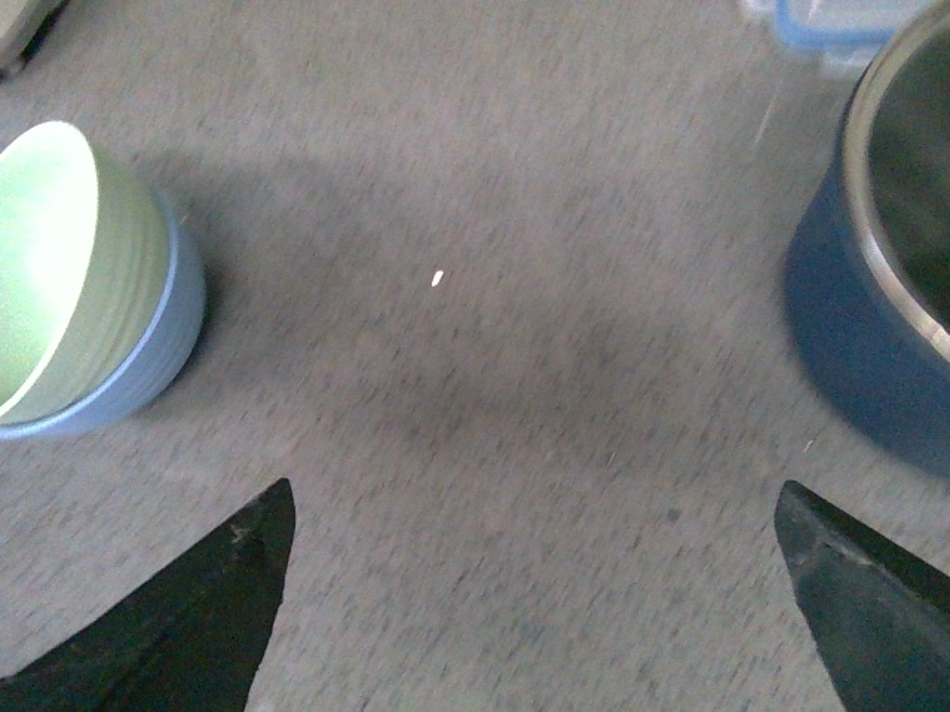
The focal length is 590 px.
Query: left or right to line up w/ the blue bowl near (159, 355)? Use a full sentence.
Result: In the photo, the blue bowl near (159, 355) is found to the left of the gripper.
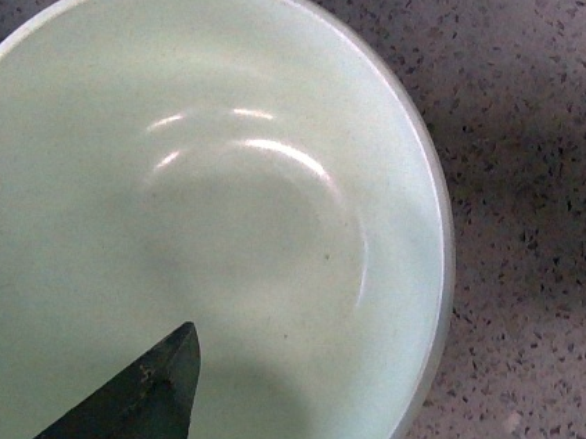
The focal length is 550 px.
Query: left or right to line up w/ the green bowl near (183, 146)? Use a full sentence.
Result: In the photo, the green bowl near (183, 146) is found to the left of the gripper.
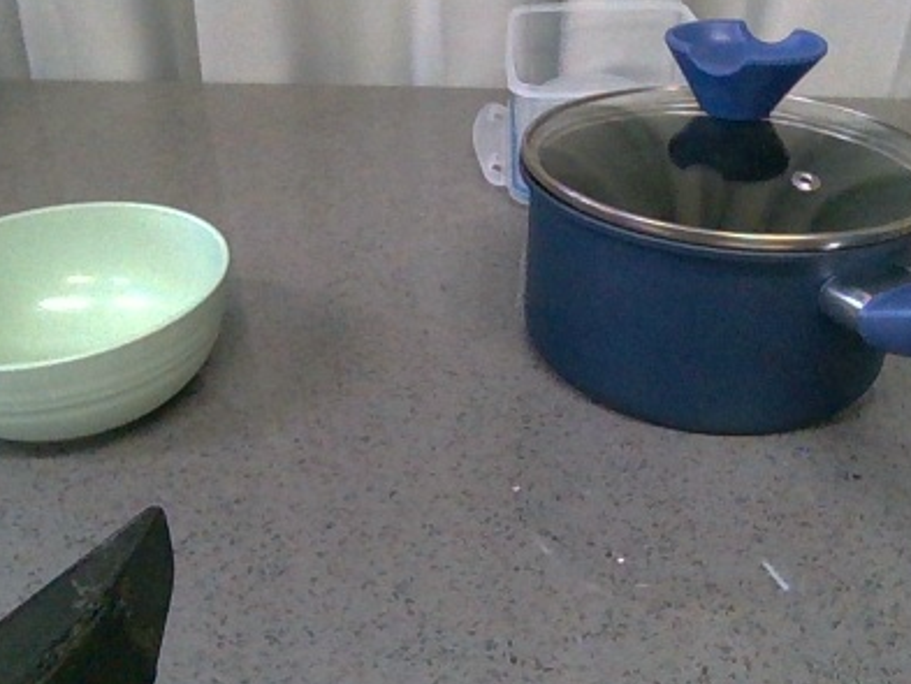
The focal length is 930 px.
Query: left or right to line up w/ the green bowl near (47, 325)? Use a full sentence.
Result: In the photo, the green bowl near (47, 325) is found to the left of the gripper.
